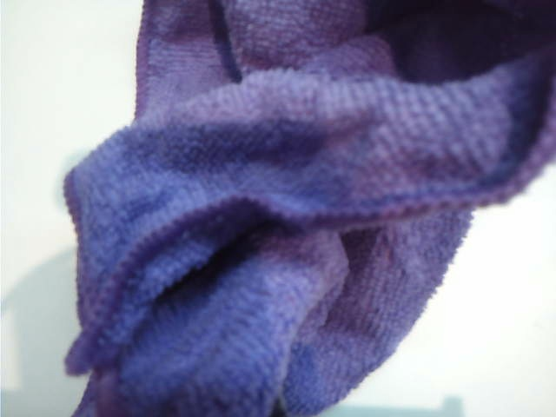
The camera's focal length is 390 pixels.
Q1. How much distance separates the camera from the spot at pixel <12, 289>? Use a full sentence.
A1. The spot at pixel <12, 289> has a depth from the camera of 15.6 cm.

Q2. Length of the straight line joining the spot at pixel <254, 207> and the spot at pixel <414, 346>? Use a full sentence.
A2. A straight line from the spot at pixel <254, 207> to the spot at pixel <414, 346> would be 9.4 cm long.

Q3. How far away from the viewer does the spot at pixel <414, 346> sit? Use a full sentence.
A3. Relative to the camera, the spot at pixel <414, 346> sits at a depth of 13.7 cm.

